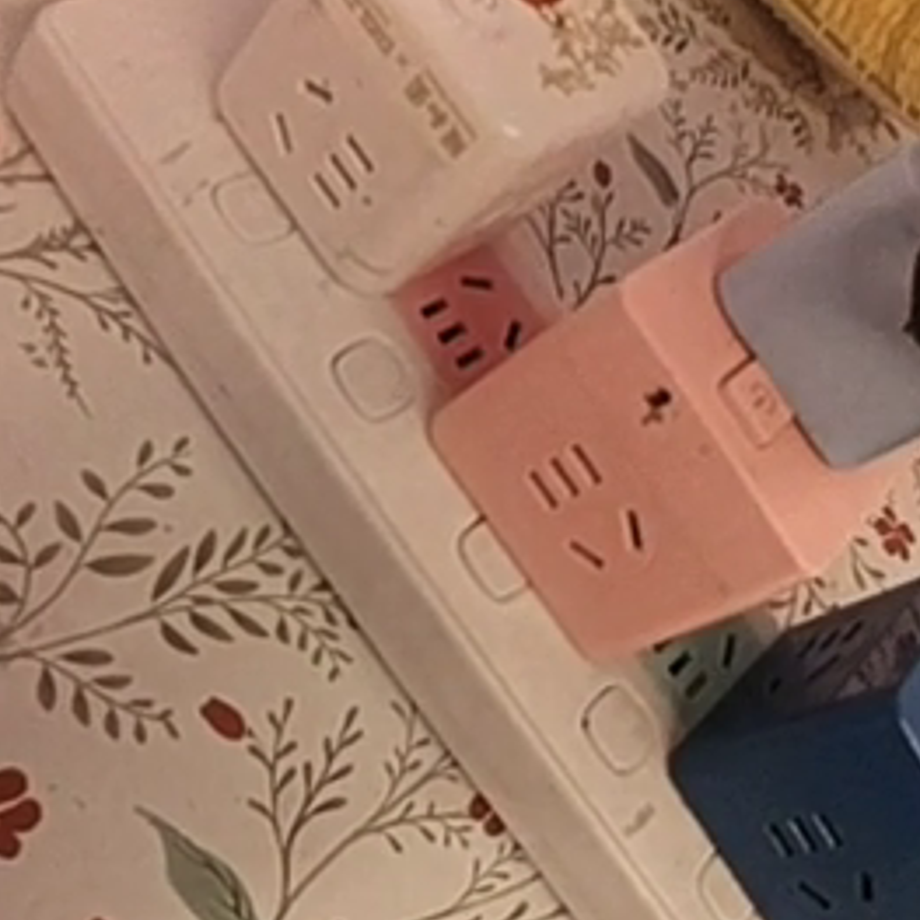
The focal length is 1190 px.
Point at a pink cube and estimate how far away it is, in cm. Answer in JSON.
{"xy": [638, 463], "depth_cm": 19.9}
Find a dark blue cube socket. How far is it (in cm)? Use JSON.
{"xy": [893, 778], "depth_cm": 20.0}
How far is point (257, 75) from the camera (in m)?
0.205
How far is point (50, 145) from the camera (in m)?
0.218
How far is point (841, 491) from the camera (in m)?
0.200
